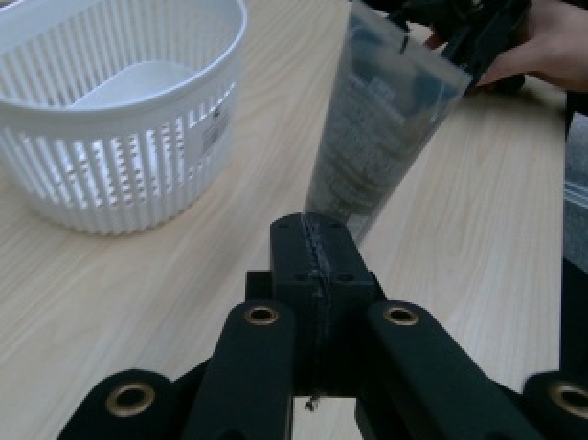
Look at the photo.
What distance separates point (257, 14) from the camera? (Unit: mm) About 447 mm.
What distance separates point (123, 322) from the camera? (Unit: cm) Close to 21.7 cm.
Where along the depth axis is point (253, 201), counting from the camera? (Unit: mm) Around 283 mm.
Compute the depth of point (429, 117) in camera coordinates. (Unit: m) 0.162 m.
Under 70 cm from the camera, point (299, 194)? yes
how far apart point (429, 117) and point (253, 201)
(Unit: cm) About 14.7 cm, straight-line.
